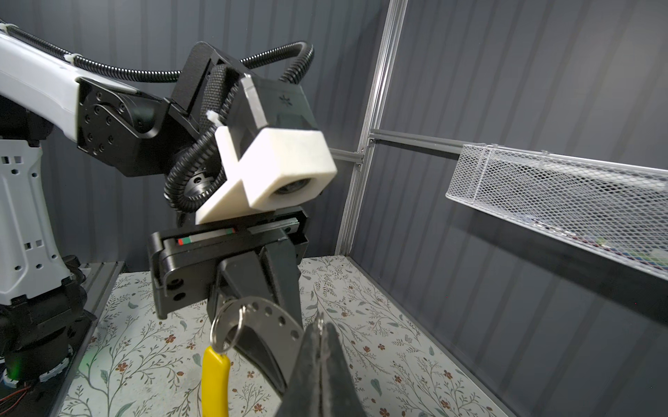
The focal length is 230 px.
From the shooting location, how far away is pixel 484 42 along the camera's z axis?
0.56 metres

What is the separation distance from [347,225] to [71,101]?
836 millimetres

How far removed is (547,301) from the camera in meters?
0.44

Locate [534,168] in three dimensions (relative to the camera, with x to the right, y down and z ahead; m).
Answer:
(0.371, -0.058, 0.405)

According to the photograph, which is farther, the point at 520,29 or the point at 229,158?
the point at 520,29

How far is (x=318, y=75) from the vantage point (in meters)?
0.75

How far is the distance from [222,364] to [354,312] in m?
0.58

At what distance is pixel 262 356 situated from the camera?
0.13 metres

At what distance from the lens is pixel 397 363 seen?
519 millimetres

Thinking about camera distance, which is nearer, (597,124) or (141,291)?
(597,124)

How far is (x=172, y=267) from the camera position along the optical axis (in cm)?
11.6

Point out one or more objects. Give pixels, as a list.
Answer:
- keyring [221,372]

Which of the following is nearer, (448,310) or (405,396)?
(405,396)

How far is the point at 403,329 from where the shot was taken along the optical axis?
62.1 centimetres

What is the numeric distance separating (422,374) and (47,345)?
66.1cm

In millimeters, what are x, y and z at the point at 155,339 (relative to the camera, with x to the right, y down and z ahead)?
(-325, 250, 459)

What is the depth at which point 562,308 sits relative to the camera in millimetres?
426

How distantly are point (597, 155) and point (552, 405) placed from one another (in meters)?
0.43
